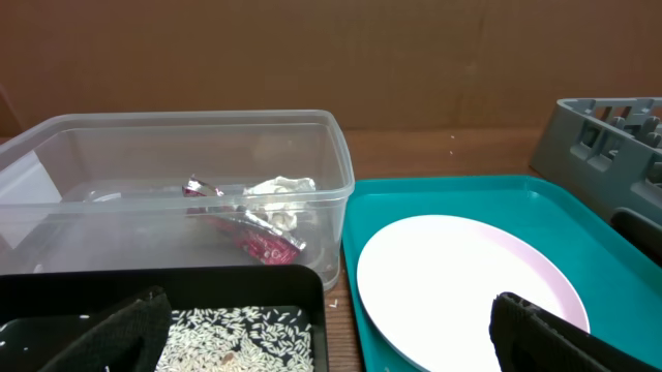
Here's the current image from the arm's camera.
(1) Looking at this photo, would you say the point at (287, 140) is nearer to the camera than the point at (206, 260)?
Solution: no
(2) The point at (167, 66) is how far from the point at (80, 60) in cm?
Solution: 13.1 cm
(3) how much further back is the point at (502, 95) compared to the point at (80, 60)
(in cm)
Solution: 9.7 cm
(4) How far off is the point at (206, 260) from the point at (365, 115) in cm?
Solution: 42.4 cm
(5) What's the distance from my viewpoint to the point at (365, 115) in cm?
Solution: 61.3 cm
